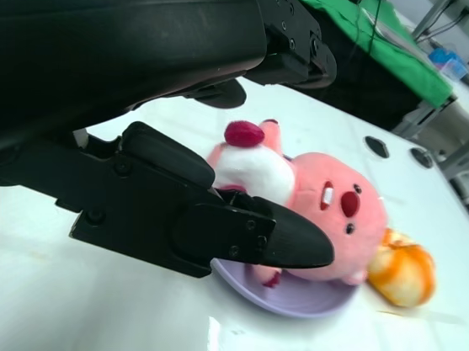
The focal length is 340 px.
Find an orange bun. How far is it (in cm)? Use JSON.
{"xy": [402, 271], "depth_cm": 37.3}
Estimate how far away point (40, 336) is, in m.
0.204
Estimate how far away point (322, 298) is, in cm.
31.4
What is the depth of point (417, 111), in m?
1.016
